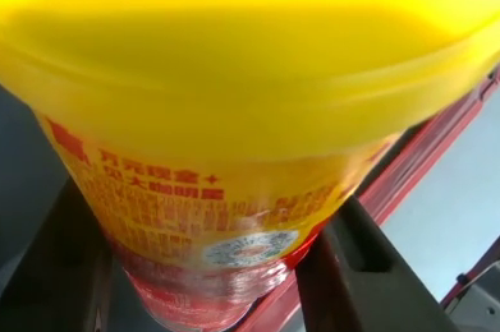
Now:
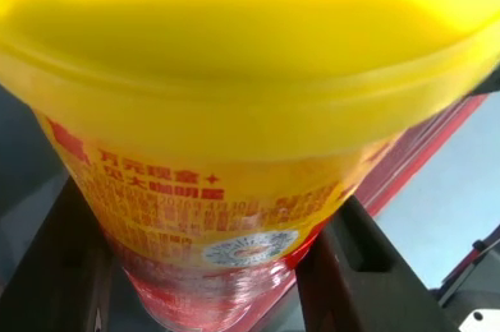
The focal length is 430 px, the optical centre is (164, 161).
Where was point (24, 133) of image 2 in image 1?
[21, 186]
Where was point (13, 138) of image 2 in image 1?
[10, 191]
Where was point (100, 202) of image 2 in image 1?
on the gripper
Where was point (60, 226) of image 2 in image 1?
on the gripper
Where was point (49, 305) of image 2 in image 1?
on the gripper
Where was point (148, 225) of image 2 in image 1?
on the gripper
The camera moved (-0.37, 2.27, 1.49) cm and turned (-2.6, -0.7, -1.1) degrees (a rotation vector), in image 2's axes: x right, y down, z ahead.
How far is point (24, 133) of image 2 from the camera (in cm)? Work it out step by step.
Match in image 1: (21, 186)
Lens distortion: small
Corrected for the turn = (21, 186) rotated by (2.6, 0.7, 1.1) degrees = (27, 164)
Parallax in y = 164 - 133 = 31 px
Pixels from centre = 164 - 161 = 3 px
Depth = (focal length * move down - pixels from centre * move ahead) / parallax = (430 * 2.27 - 3 * 1.49) / 31 = (976.1 - 4.47) / 31 = 971.63 / 31 = 31.3 cm
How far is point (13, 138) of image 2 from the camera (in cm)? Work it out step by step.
Match in image 1: (10, 191)
Lens distortion: small
Corrected for the turn = (10, 191) rotated by (2.6, 0.7, 1.1) degrees = (16, 168)
Parallax in y = 168 - 138 = 30 px
Pixels from centre = 168 - 161 = 7 px
Depth = (focal length * move down - pixels from centre * move ahead) / parallax = (430 * 2.27 - 7 * 1.49) / 30 = (976.1 - 10.43) / 30 = 965.67 / 30 = 32.2 cm
